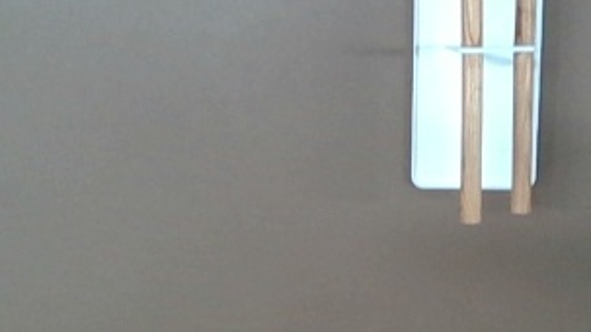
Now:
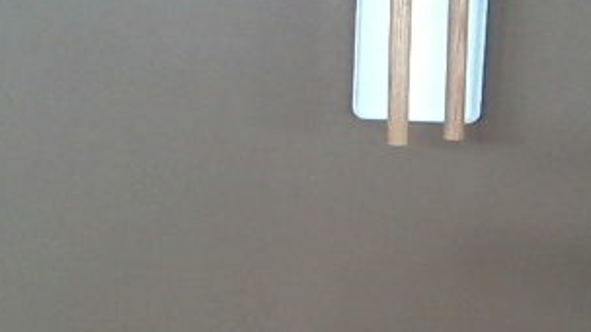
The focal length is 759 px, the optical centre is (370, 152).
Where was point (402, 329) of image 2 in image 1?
out of view
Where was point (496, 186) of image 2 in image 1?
[551, 247]
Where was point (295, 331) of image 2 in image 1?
out of view
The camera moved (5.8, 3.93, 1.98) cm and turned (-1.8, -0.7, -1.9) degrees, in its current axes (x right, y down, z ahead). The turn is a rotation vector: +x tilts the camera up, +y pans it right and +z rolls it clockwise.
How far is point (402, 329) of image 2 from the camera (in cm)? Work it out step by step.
In image 1: out of view, so can't triangulate
Depth by eye: about 67.5 cm
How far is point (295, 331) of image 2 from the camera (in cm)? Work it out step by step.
In image 1: out of view, so can't triangulate
Depth by eye: about 68.1 cm
